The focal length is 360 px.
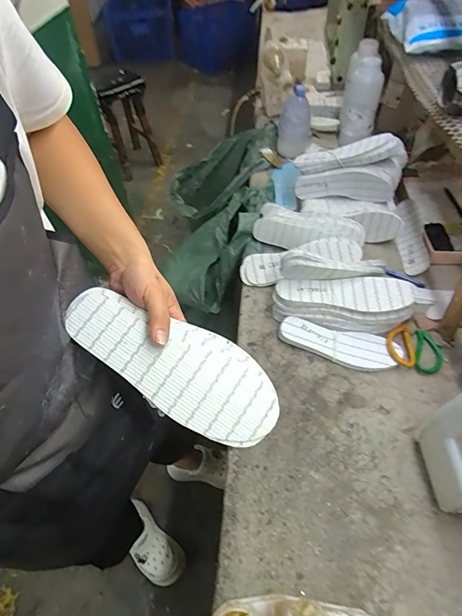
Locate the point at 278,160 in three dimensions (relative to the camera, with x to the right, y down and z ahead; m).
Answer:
(0.148, -0.455, 1.114)

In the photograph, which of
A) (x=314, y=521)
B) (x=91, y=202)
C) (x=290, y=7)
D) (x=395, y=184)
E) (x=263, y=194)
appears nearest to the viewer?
(x=91, y=202)

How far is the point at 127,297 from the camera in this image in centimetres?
40.1

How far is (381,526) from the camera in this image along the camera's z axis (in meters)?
0.53

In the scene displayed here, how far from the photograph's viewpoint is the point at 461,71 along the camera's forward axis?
579 millimetres

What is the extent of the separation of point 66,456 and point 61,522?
13.1 cm

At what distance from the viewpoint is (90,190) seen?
0.41 m

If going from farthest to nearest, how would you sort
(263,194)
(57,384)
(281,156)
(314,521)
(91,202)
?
(281,156), (263,194), (314,521), (91,202), (57,384)

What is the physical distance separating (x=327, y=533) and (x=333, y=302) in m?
0.39

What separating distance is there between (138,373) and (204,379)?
69 millimetres

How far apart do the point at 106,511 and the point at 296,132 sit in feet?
3.47

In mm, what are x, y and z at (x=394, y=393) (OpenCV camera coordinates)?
(297, 155, 656)

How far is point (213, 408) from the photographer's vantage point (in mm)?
367

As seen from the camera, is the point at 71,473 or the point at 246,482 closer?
the point at 71,473

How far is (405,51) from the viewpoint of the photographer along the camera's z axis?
0.81 meters

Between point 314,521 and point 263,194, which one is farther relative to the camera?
point 263,194

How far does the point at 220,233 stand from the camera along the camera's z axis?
106.9cm

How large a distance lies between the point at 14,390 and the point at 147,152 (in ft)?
8.03

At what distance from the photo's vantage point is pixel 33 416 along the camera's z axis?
32.3 cm

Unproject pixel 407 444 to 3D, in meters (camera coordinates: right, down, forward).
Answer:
(0.293, 0.227, 0.601)

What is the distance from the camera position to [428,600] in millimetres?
475

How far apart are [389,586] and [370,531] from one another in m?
0.07

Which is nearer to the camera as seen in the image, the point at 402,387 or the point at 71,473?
the point at 71,473
